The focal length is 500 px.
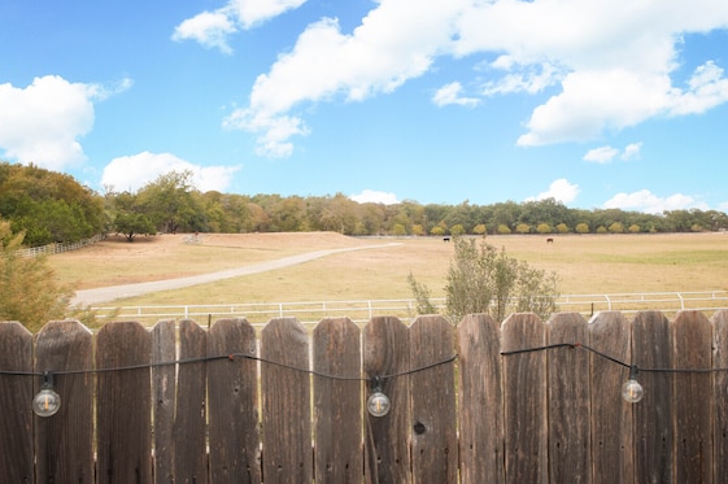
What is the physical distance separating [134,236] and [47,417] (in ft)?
226

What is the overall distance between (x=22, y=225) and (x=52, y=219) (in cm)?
820

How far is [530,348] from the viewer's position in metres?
2.32

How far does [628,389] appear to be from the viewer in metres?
2.37

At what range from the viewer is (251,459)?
7.06 feet

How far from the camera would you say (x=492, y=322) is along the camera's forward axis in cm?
228

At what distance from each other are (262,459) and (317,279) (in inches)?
1324

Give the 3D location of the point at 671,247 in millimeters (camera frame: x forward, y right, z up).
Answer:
(55621, 33599, -578)

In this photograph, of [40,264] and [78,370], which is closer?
[78,370]

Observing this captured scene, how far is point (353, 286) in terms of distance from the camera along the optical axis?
32.5 metres

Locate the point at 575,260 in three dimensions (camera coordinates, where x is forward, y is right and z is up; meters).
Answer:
(48.08, 20.04, -1.73)

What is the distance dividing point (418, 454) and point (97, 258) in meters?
50.5

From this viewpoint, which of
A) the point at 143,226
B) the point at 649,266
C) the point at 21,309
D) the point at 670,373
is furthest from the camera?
the point at 143,226

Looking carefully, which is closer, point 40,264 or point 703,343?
point 703,343

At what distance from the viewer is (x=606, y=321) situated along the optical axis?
242 centimetres

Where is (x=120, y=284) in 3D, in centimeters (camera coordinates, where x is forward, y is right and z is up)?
(3093, -1515, -267)

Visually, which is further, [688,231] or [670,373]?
[688,231]

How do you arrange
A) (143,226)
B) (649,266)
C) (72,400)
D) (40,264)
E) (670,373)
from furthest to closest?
1. (143,226)
2. (649,266)
3. (40,264)
4. (670,373)
5. (72,400)

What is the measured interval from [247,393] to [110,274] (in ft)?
126

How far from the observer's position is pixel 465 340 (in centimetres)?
228

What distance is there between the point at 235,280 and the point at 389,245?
3686 centimetres

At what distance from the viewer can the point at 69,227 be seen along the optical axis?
50005 millimetres

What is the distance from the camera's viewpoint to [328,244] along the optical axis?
67.6 meters
